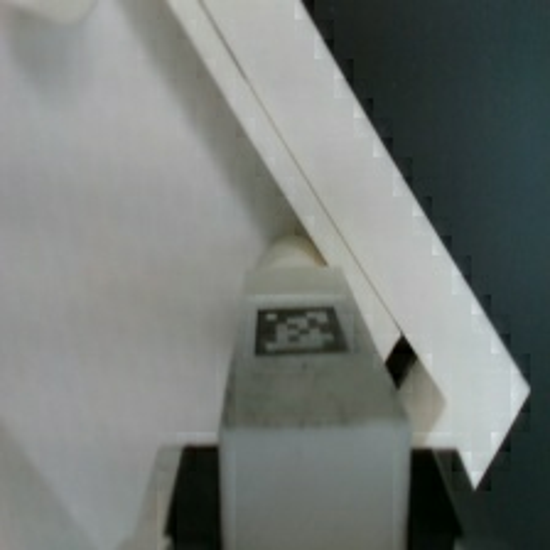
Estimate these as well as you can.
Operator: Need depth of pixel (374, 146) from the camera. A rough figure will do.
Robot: 12 cm.
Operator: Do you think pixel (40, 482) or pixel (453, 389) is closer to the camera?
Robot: Pixel (453, 389).
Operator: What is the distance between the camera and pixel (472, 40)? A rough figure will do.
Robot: 14 cm.
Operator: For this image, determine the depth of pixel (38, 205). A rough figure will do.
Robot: 15 cm.
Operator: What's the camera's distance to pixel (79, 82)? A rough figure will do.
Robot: 14 cm.
